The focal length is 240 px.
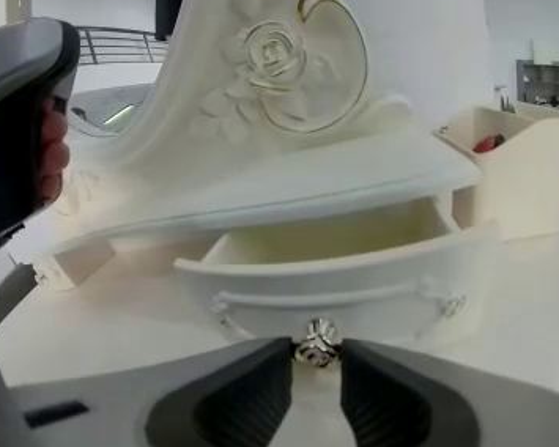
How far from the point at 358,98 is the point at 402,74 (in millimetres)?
63

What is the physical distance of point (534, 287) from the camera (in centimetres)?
10.6

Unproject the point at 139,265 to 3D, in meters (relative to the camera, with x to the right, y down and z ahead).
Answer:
(-0.220, 0.063, 0.355)

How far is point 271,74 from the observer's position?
20.6 centimetres

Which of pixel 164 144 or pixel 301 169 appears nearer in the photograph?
pixel 301 169

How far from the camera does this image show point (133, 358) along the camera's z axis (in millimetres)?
193

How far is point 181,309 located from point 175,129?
8.10 inches

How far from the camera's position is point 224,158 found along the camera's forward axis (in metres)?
0.29

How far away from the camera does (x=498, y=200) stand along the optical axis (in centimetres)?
13.5

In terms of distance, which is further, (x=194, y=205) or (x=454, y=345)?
(x=194, y=205)

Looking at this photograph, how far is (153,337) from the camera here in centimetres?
20.9

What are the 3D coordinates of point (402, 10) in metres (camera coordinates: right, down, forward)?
(0.113, -0.220, 0.172)

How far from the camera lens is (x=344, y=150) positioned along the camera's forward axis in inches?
7.92

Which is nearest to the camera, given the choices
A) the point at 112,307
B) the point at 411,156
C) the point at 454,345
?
the point at 454,345

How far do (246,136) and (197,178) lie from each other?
87 mm

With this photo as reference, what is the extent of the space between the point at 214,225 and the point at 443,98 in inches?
10.46

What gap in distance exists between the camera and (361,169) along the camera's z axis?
0.15m

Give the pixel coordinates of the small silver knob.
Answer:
[320,339]
